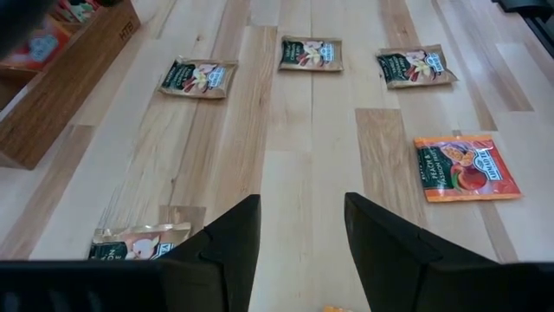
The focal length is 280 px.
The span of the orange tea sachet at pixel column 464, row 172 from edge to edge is 7.4 centimetres.
